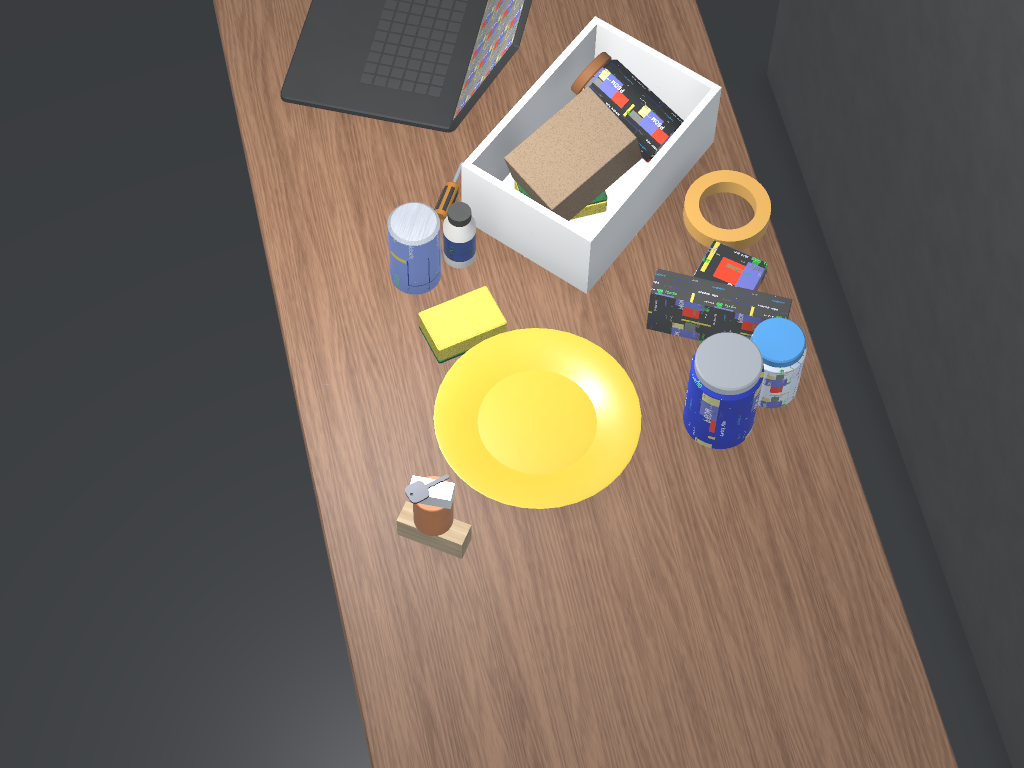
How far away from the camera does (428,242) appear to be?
112.75 inches

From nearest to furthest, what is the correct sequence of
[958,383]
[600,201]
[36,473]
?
[600,201]
[958,383]
[36,473]

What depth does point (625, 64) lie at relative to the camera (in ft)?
10.06

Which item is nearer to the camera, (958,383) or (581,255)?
(581,255)

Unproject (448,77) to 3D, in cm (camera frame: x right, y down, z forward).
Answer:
(-8.6, -41.7, 312.6)

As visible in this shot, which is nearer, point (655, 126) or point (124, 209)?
point (655, 126)

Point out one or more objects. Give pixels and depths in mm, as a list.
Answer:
- box [574, 155]: 2924 mm
- plate [537, 418]: 2868 mm

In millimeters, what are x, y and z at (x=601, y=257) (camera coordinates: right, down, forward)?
(114, -162, 2936)

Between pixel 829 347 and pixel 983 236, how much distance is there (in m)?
0.69

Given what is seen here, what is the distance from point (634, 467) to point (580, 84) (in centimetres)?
51.4

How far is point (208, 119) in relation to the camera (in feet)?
13.10

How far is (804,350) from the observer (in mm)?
2816

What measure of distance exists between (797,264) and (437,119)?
974mm

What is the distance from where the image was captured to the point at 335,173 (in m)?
3.06

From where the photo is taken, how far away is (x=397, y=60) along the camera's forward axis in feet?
10.30

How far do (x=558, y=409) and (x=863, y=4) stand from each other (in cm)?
94.4

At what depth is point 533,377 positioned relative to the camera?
9.508 feet

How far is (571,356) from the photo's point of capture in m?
2.91
